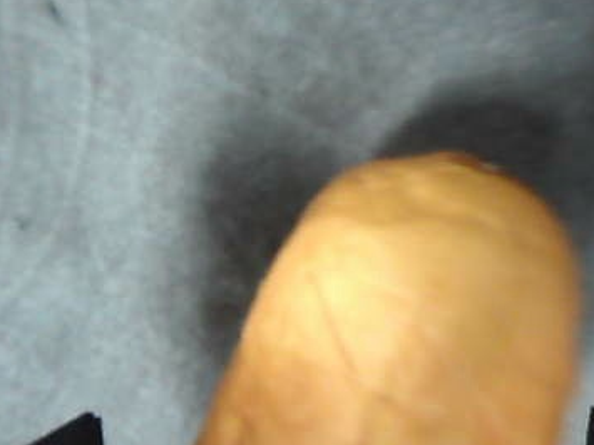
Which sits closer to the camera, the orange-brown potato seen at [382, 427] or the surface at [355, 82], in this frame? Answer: the orange-brown potato seen at [382, 427]
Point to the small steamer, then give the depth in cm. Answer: no small steamer in this image
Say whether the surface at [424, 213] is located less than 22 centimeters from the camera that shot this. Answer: yes
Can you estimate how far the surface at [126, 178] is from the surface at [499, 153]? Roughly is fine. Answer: ~7 centimeters
